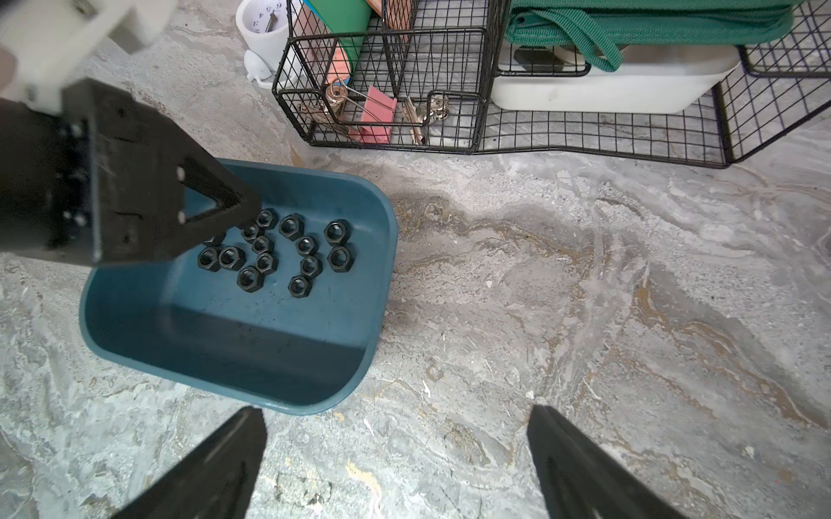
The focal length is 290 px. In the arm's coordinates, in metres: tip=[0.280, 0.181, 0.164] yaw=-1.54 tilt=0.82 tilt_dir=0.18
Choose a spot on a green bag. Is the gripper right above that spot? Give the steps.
Green bag: at (595, 26)
Going straight down, the gripper lands at: (429, 391)
Error right in the image ≈ 0.120 m
Error up in the image ≈ 0.212 m
Image right, in the arm's axes = (cos(yaw), sin(yaw)) = (cos(-1.54), sin(-1.54)) = (0.031, -1.000)
Image up, in the arm's axes = (-sin(yaw), cos(yaw)) = (1.000, 0.031)
Move = error right × image right + error up × image up = 0.120 × (0.031, -1.000) + 0.212 × (1.000, 0.031) = (0.216, -0.113) m
New position = tip + move = (0.280, 0.181) + (0.216, -0.113) = (0.496, 0.068) m
Length of the move = √(0.216² + (-0.113)²) = 0.244 m
Lined up (within 0.02 m)? 0.244 ≥ 0.02, so no
